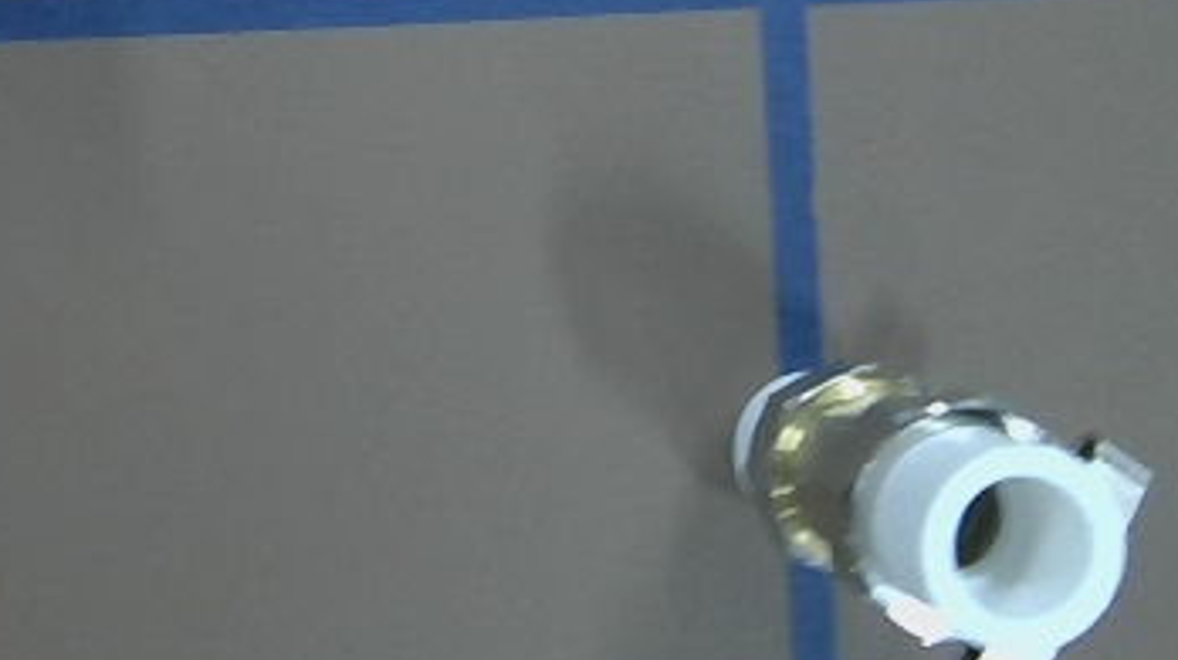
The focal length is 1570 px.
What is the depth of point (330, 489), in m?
0.333
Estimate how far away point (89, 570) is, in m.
0.331
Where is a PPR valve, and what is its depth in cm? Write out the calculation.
Location: (979, 526)
Opposite edges: (882, 606), (978, 397)
Apparent span = sqrt((978 - 882)^2 + (606 - 397)^2) = 230 px
Physical span ≈ 4.1 cm
Depth = focal length * physical span / apparent span = 1570 * 4.1 / 230 = 28.0 cm
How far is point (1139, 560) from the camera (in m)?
0.346
